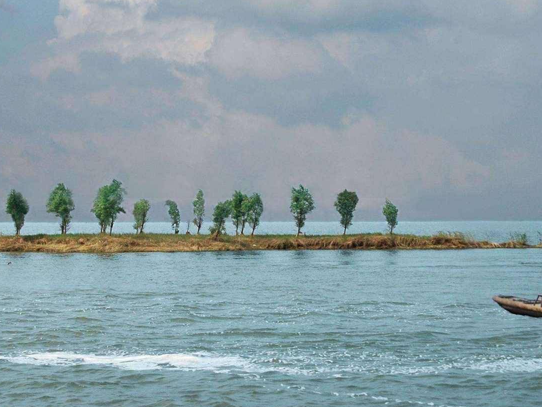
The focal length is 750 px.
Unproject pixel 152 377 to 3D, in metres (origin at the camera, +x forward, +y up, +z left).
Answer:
(29.44, -6.69, 4.56)

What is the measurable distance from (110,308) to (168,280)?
2537 cm

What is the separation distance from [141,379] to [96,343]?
9.28m

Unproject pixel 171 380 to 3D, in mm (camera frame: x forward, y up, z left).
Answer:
(28957, -6673, 3769)

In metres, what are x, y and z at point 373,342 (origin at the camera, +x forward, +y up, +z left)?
(36.91, -6.76, -5.02)

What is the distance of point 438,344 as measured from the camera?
119 ft

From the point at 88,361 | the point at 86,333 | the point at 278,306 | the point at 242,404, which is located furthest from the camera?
the point at 278,306

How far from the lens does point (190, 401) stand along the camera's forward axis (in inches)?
1009

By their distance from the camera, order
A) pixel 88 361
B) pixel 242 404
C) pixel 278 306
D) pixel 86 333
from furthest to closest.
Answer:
pixel 278 306 > pixel 86 333 > pixel 88 361 > pixel 242 404

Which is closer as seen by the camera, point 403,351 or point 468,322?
point 403,351

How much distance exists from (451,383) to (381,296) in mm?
33013

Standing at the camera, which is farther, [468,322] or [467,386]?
[468,322]

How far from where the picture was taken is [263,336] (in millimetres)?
39591

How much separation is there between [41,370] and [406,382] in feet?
47.7

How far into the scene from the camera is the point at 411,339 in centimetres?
3765

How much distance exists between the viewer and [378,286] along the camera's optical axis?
230 ft

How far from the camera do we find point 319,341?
37.7 metres

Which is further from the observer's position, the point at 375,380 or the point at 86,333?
the point at 86,333

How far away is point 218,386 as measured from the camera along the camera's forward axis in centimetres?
2773

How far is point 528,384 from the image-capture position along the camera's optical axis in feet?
90.1

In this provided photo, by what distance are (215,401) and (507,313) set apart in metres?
26.9

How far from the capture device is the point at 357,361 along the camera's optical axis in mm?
32045

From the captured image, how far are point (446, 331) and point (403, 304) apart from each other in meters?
13.5
